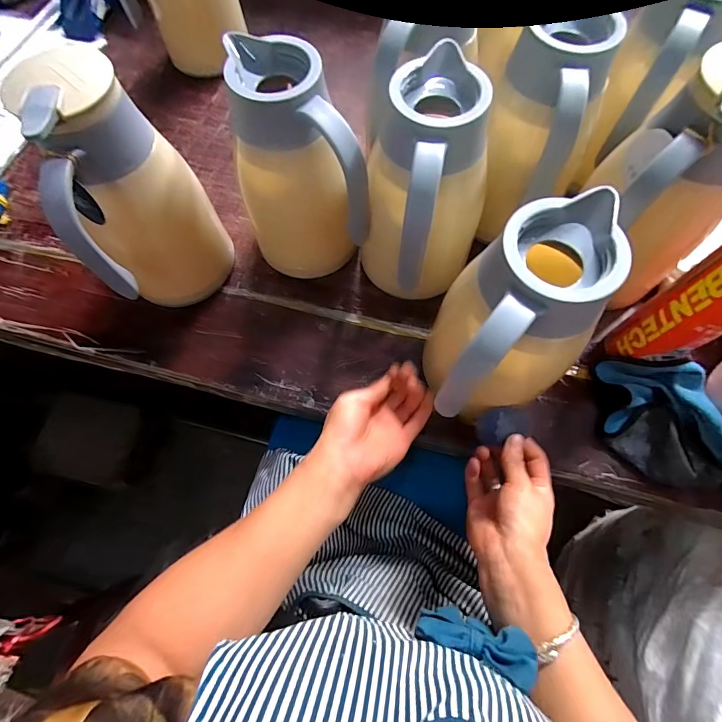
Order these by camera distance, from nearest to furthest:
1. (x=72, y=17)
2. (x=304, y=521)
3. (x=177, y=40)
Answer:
(x=304, y=521), (x=177, y=40), (x=72, y=17)

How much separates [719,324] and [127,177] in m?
0.557

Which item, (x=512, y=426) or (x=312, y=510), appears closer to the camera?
(x=312, y=510)

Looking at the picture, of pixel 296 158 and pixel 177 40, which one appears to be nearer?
pixel 296 158

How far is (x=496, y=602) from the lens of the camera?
1.093ft

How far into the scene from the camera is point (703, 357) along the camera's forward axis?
489 millimetres

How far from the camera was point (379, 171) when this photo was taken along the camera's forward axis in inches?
15.43

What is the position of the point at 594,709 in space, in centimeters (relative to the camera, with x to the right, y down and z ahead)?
(16.6, 24.7, 28.5)

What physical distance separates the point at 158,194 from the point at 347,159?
19.7 centimetres

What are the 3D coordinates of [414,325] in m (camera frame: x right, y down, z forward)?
(0.068, -0.045, 0.514)

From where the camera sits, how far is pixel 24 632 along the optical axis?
66.0cm

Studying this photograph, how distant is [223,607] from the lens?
309 millimetres

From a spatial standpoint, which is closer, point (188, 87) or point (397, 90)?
point (397, 90)

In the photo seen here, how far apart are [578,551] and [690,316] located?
54.4 cm

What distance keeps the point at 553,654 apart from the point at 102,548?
1.302 m

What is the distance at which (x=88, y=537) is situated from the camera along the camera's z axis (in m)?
1.155

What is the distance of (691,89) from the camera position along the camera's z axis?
1.073 feet

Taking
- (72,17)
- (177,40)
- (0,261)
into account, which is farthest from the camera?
(72,17)

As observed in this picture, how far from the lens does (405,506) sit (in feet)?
1.663

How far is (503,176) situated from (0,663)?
3.273ft

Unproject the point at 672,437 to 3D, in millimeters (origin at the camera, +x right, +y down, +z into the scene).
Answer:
(328, 81, 422)

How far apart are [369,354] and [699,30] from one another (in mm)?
449

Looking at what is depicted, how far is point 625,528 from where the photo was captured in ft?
2.046
